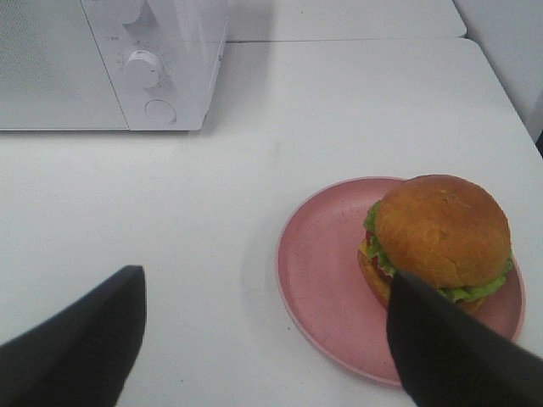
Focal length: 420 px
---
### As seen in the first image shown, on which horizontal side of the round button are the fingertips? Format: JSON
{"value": "right"}

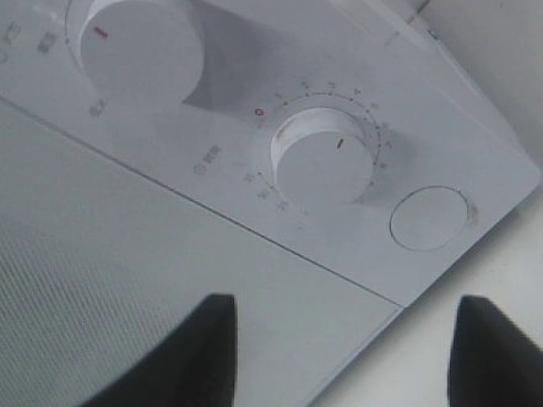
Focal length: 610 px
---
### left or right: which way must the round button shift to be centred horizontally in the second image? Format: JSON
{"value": "left"}

